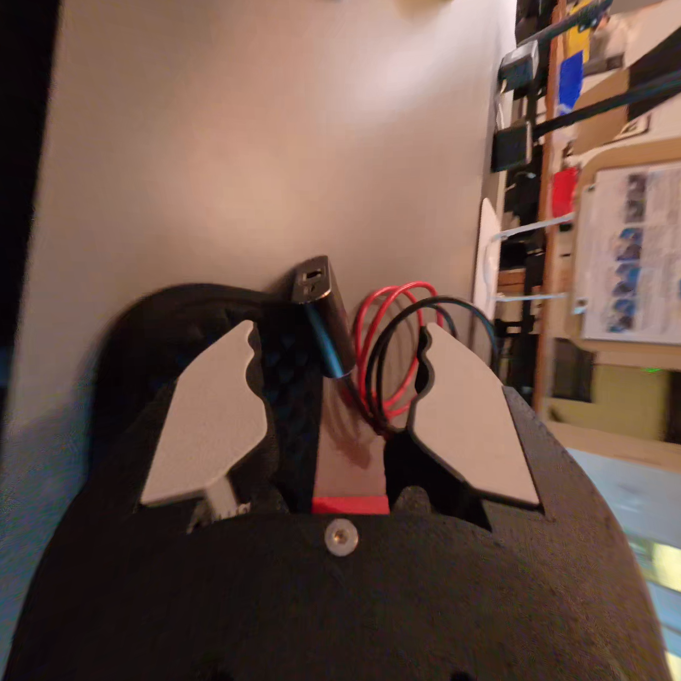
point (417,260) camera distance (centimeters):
35.3
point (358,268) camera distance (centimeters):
25.9
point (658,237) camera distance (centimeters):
44.4
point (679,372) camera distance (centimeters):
460.8
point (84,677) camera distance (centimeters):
3.6
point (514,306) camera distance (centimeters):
426.6
